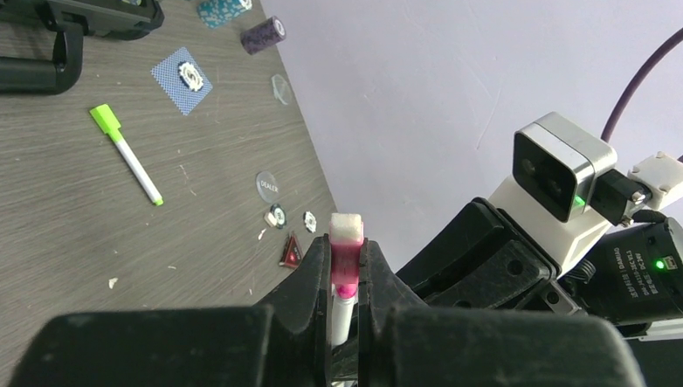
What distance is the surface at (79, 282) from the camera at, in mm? 302
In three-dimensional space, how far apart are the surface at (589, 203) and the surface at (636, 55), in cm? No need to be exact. 62
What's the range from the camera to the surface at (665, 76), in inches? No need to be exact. 24
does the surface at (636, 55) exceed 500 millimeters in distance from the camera Yes
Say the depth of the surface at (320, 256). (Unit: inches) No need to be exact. 5
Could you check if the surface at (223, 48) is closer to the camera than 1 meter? Yes
